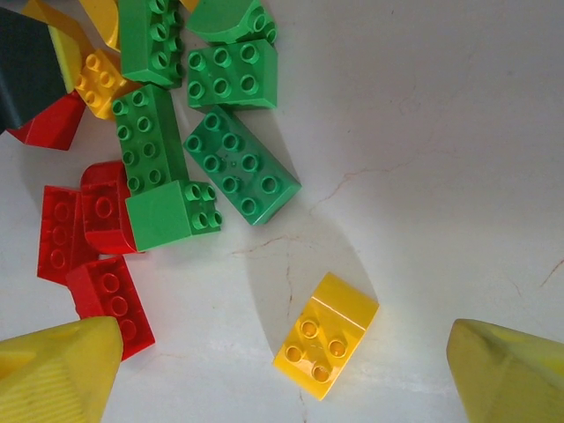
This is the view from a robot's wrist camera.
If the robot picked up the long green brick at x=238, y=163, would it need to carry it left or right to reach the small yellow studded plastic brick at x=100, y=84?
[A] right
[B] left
[B]
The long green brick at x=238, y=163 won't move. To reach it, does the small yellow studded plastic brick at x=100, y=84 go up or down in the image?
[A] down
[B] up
[A]
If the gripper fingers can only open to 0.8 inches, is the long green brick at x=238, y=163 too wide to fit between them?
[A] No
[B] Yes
[B]
